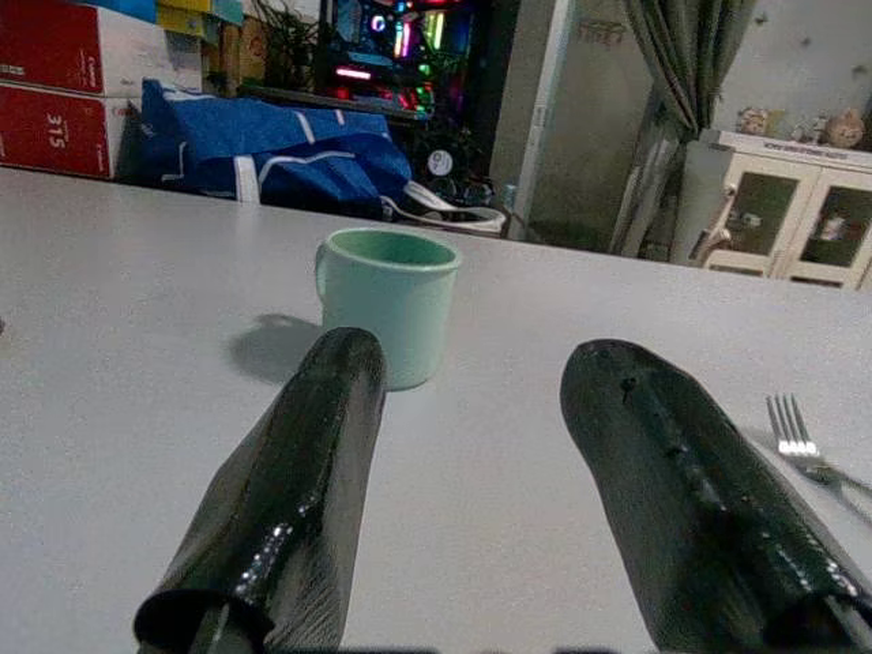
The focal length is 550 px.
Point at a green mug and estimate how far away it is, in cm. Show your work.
Pixel: (386, 282)
Edge pixels: (319, 294), (446, 320)
Size in the image = sqrt((446 - 319)^2 + (320 - 294)^2) = 130 px
Real size ≈ 7.6 cm
Depth = focal length * real size / size in the image = 550 * 7.6 / 130 = 32.2 cm
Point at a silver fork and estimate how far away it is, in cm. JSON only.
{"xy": [797, 448], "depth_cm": 31.8}
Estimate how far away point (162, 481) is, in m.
0.22
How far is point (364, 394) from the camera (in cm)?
8.3
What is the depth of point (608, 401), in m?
0.09
